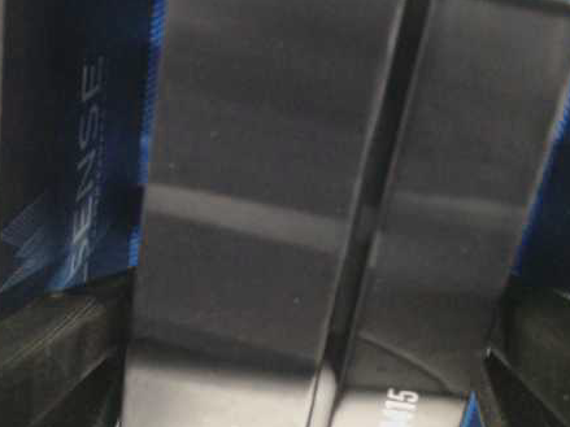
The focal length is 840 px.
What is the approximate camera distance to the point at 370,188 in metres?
0.116

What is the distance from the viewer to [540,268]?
194 millimetres

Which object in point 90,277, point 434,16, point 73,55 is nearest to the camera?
point 434,16

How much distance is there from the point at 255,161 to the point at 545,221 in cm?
10.6

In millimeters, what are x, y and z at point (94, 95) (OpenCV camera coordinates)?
(-37, -23, 167)

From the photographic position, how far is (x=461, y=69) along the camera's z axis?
0.108 metres

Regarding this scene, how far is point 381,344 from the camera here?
124 mm

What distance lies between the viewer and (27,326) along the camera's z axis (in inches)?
4.51

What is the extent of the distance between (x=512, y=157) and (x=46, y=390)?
6.9 cm

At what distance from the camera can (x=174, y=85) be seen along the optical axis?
11.1 cm

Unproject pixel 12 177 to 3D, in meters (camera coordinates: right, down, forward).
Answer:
(-0.041, -0.005, 0.130)

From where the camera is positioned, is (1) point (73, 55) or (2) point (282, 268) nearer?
(2) point (282, 268)

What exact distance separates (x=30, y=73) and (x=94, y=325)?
1.55 inches

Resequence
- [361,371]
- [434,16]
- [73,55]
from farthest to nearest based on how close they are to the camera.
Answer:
[73,55] → [361,371] → [434,16]

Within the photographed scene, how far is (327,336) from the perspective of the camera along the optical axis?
0.417 feet

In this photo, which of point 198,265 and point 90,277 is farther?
point 90,277

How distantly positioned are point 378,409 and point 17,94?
0.072m

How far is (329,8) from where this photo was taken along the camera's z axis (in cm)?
10.5

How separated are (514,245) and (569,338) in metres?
0.015

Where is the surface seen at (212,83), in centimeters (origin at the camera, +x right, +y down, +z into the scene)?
(-0.9, -1.7, 11.0)

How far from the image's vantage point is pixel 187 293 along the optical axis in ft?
0.406

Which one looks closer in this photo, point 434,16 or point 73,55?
point 434,16
